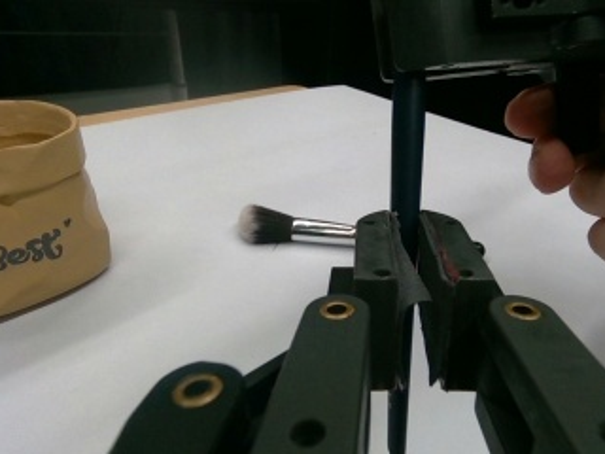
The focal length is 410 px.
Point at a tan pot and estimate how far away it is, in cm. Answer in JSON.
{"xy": [34, 226], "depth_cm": 17.2}
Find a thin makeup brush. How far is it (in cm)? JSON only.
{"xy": [265, 226], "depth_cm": 24.6}
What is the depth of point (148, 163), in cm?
32.8
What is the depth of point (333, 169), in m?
0.354
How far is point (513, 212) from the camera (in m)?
0.318
